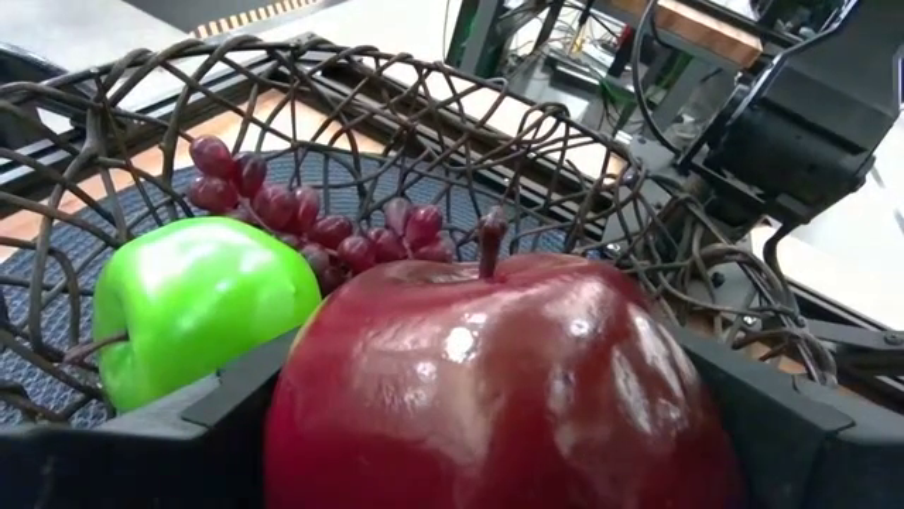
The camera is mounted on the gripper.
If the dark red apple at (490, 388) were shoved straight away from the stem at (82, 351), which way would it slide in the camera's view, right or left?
right

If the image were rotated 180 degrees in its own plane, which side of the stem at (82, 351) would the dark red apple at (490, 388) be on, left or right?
left

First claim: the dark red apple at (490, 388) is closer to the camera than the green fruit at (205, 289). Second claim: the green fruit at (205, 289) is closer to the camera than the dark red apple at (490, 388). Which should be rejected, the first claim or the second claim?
the second claim

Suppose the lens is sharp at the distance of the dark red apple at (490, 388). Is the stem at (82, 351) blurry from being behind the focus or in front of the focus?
behind the focus

